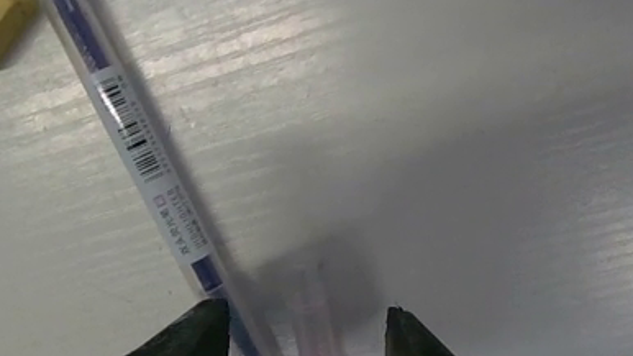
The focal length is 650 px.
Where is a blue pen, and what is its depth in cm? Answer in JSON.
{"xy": [133, 127], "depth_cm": 15.2}
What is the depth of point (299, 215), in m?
0.16
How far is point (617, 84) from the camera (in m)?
0.14
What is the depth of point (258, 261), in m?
0.16
